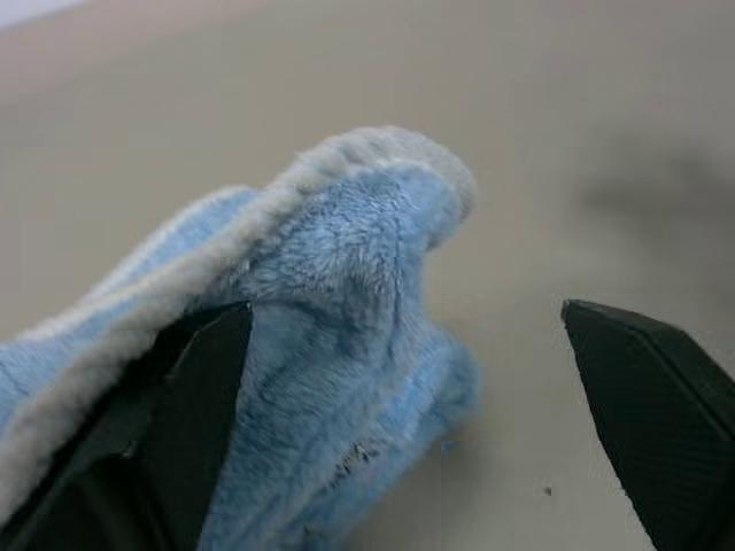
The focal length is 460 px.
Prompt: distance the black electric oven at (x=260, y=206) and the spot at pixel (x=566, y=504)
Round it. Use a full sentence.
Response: No black electric oven in view, so I can't say.

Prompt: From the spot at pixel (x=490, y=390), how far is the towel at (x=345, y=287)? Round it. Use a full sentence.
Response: The towel at (x=345, y=287) lies at a distance from the spot at pixel (x=490, y=390) of about 0.07 m.

